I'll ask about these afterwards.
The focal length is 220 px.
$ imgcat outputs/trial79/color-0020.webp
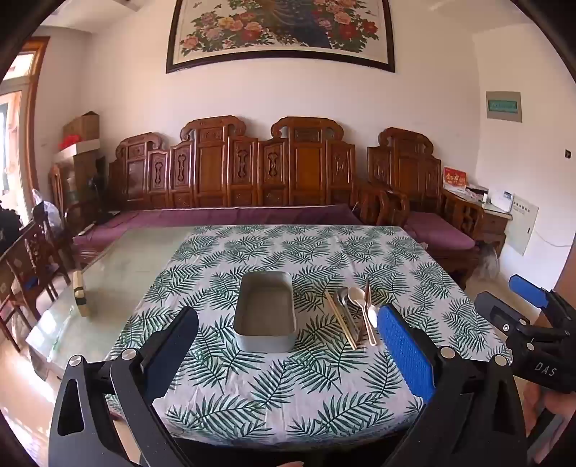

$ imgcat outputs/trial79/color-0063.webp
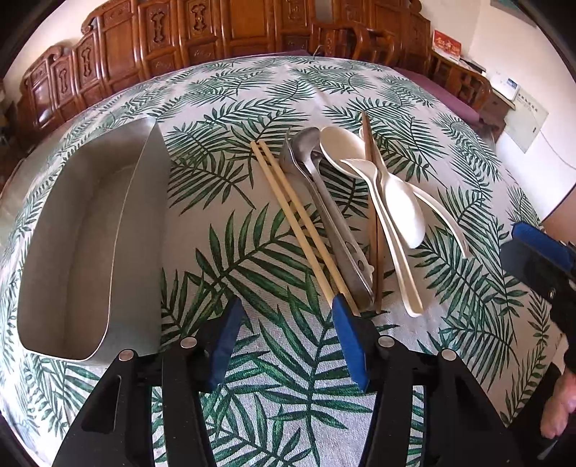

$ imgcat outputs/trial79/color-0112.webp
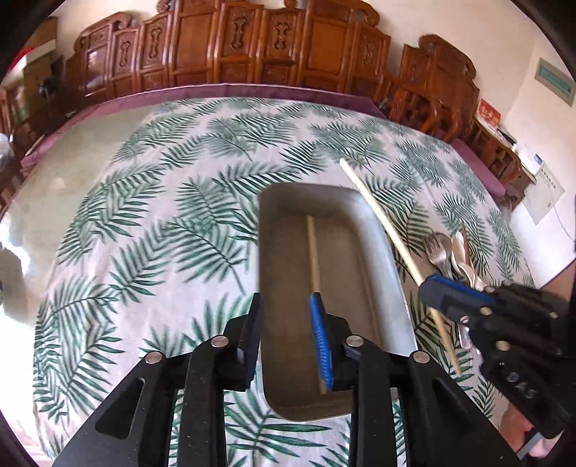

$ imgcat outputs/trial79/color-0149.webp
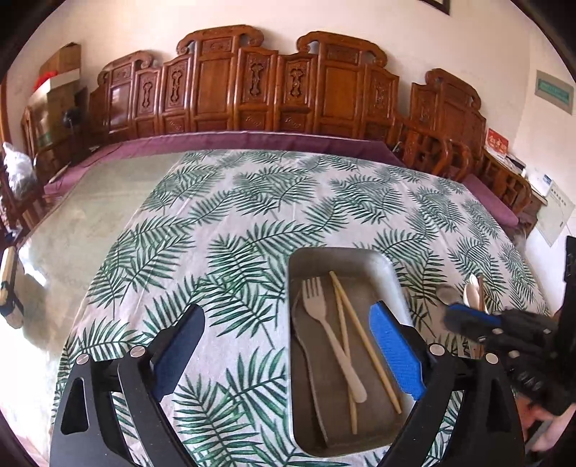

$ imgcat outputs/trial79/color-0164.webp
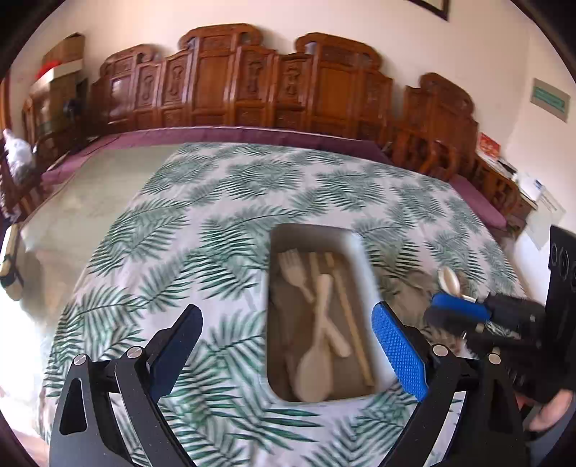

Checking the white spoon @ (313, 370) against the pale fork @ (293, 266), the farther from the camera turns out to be the pale fork.
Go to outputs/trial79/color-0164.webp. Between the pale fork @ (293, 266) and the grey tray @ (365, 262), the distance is 0.1 m.
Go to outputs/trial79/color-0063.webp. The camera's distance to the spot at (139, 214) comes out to 0.1 m.
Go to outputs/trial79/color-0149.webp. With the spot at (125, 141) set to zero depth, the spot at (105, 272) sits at -0.8 m.
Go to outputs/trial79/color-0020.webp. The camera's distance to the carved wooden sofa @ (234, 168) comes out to 1.5 m.
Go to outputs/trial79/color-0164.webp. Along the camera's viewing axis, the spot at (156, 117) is 1.0 m out.
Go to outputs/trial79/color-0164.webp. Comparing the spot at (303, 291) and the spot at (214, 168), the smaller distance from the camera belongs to the spot at (303, 291).
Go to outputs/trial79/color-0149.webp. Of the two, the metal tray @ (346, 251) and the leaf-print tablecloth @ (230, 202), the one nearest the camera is the metal tray.
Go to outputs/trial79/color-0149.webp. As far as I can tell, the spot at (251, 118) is 1.1 m from the camera.
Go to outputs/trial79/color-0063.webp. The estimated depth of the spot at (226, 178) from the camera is 0.2 m.
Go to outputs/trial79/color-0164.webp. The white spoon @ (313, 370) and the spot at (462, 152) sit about 1.7 m from each other.
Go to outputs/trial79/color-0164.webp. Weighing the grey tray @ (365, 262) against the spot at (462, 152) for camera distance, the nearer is the grey tray @ (365, 262).
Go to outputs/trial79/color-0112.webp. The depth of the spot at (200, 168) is 0.3 m.
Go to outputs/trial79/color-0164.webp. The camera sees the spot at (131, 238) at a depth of 0.3 m.
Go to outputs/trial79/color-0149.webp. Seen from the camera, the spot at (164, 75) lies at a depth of 0.9 m.
